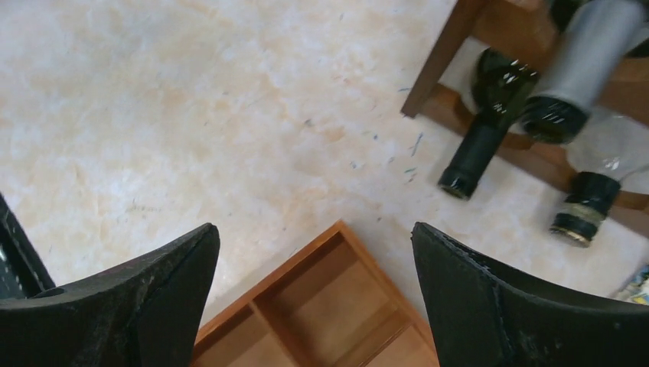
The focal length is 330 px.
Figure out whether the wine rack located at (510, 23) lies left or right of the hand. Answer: Right, that's it.
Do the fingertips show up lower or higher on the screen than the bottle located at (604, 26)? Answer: The fingertips are lower in the image.
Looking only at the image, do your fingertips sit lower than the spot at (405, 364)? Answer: Nope.
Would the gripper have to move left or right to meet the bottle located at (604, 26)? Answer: Right, that's it.
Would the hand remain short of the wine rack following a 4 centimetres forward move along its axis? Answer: Yep
